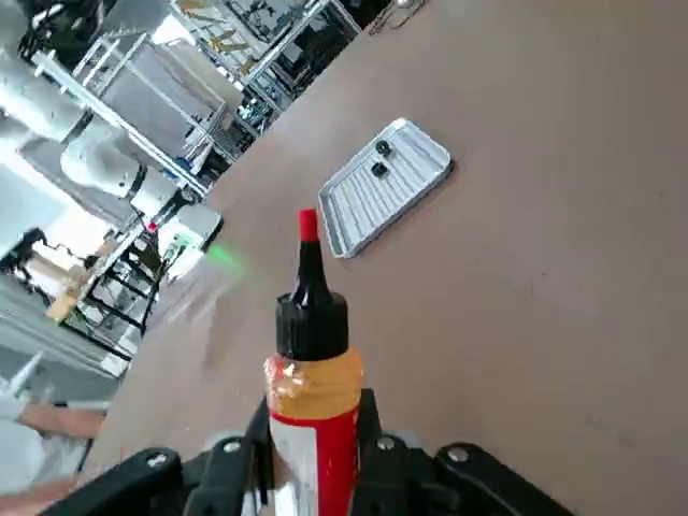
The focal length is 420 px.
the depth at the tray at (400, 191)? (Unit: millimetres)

559 mm.

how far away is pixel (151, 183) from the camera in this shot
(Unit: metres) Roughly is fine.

Close to 1.07 m.

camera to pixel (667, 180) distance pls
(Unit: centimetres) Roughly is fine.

The camera is 30 cm from pixel (667, 180).

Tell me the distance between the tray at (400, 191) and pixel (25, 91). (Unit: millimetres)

About 870 mm.

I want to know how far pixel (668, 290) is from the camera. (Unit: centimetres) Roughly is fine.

Approximately 25 cm.

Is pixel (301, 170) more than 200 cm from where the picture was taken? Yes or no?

No

